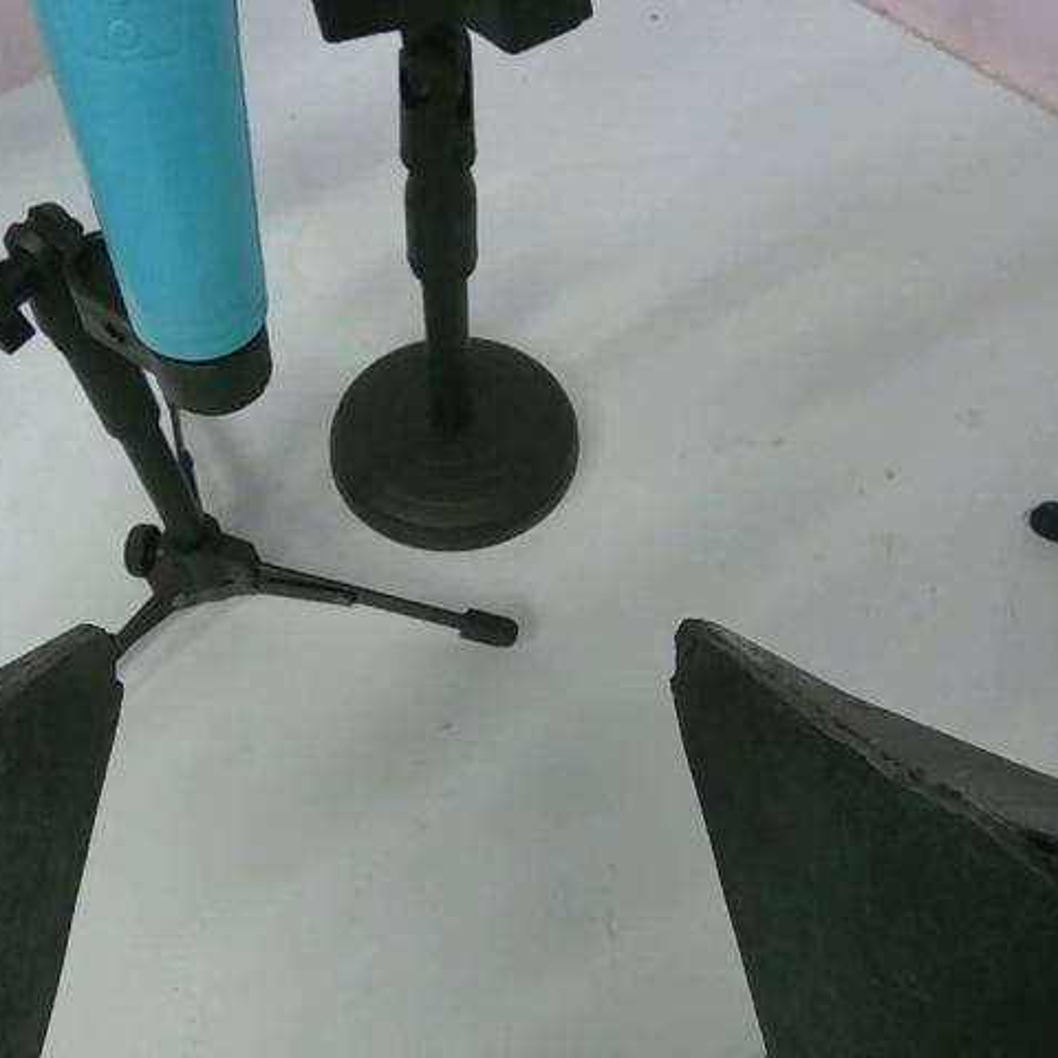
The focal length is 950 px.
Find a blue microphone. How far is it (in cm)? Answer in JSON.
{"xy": [139, 54], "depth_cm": 14.8}
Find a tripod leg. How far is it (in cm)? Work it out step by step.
Pixel: (490, 629)
Endpoints: (259, 576), (516, 635)
Size in pixels = √((516 − 259)² + (635 − 576)²) = 264 px
Physical size ≈ 10.5 cm
Depth = focal length × physical size / size in pixels = 950 × 10.5 / 264 = 37.8 cm
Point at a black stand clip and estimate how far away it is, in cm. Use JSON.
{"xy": [199, 567], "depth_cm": 36.5}
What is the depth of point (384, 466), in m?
0.409
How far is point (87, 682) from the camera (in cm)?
13.3
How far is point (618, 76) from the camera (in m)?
0.563
